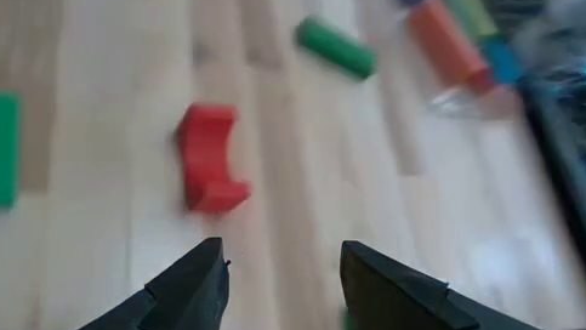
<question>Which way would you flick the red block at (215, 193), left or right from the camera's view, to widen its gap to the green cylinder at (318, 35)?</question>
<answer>left</answer>
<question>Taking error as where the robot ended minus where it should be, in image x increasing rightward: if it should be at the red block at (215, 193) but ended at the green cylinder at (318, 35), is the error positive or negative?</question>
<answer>positive</answer>
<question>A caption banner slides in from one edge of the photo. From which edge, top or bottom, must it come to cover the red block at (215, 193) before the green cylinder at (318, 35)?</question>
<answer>bottom</answer>
